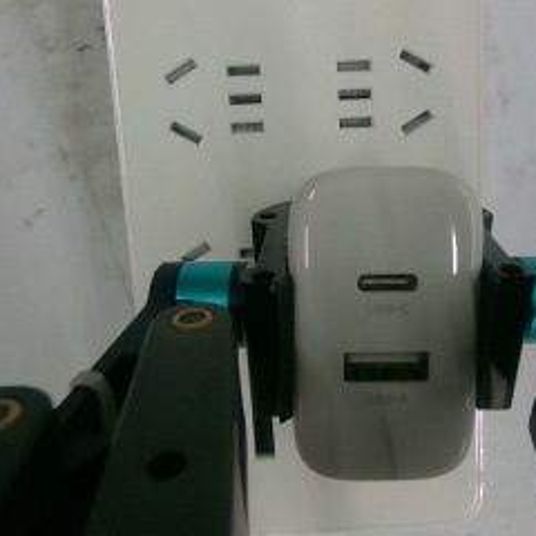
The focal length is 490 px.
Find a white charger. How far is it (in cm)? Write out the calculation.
Location: (385, 222)
Edges: (385, 168), (385, 479)
Apparent span = 479 - 168 = 311 px
Real span ~ 6.1 cm
Distance from the camera = focal length * real span / apparent span = 490 * 6.1 / 311 = 9.6 cm
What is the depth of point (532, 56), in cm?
13.7
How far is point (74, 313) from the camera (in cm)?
14.5
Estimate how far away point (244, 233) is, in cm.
11.2
